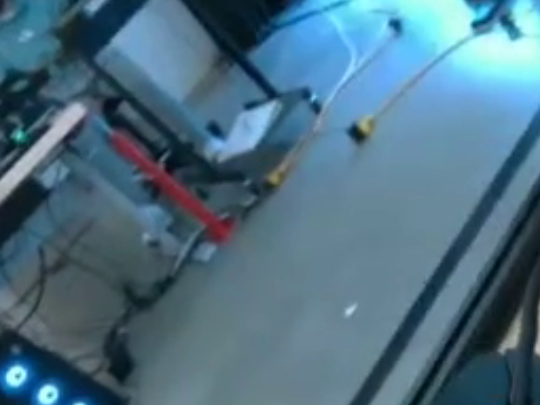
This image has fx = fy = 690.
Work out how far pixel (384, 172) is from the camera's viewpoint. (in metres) 2.475 metres
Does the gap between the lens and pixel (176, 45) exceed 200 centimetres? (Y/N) Y
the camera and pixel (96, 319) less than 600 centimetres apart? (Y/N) Y
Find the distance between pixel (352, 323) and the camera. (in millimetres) 1947 millimetres
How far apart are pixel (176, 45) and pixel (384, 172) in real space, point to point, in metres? 2.195 metres
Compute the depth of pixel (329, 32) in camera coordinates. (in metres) 4.141 metres
